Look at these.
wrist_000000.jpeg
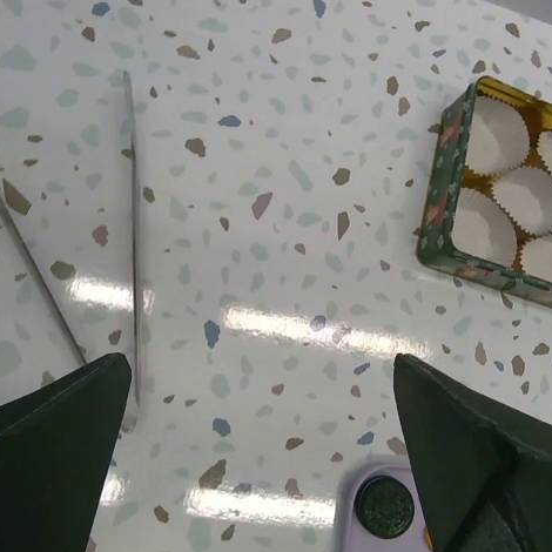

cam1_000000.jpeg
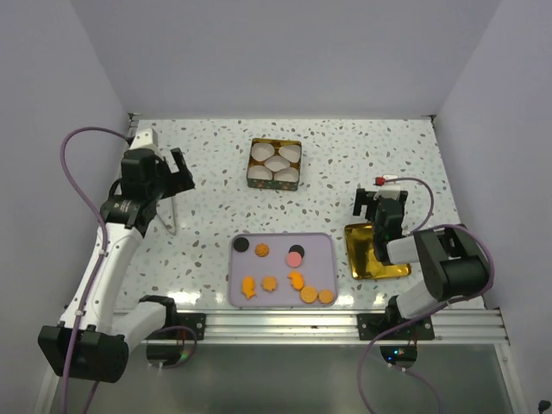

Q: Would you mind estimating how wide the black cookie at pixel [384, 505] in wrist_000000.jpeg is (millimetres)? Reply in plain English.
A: The black cookie at pixel [384, 505] in wrist_000000.jpeg is roughly 49 millimeters across.
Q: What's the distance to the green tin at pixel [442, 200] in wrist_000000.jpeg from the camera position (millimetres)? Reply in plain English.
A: The estimated depth of the green tin at pixel [442, 200] in wrist_000000.jpeg from the camera is 398 millimeters.
